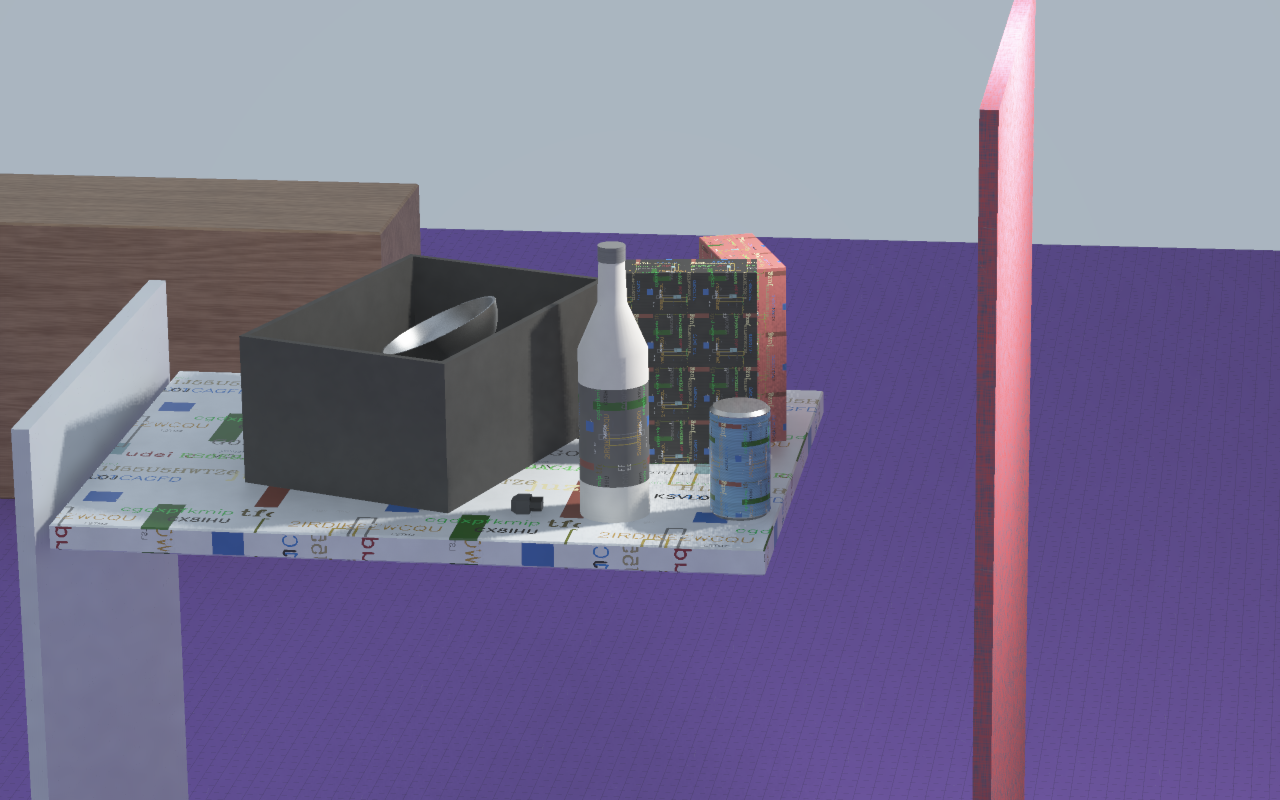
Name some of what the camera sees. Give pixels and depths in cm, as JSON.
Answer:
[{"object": "plug", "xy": [526, 503], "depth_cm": 493.5}, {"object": "box", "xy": [693, 346], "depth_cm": 506.6}]

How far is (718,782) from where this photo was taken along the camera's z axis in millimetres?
6731

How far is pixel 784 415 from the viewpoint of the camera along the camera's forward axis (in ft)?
16.978

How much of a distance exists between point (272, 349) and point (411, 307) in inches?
14.57

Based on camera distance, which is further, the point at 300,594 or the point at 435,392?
the point at 300,594

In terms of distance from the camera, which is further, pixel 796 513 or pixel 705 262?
pixel 796 513

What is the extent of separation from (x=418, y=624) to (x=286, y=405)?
2426mm

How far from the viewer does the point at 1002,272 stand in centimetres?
477.1

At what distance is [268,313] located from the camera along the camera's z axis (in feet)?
25.870

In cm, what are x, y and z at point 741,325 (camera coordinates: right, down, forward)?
(11.3, -8.3, 505.7)

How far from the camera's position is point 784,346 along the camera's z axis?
5151 mm

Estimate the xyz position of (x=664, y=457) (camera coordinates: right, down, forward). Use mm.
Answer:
(28, 65, 5105)

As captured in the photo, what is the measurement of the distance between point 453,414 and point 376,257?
2.918 meters

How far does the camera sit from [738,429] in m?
4.878

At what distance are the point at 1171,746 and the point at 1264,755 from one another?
0.141m

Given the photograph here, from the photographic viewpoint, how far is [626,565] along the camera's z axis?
15.903ft

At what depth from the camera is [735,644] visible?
7.299 metres

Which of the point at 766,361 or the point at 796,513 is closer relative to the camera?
the point at 766,361
